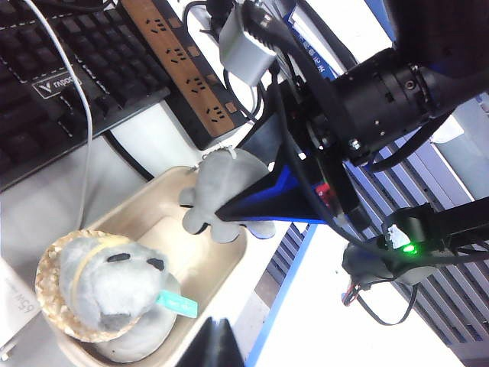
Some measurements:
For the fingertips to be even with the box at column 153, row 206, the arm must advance 22.2 cm.
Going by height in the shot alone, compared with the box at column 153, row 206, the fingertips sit lower.
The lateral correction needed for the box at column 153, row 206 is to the left.
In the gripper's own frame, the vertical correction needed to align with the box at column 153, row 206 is 10.5 cm down.
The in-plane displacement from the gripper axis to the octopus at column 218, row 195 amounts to 1.5 cm to the left and 4.7 cm down.
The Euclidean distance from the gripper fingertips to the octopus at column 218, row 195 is 15.6 cm.
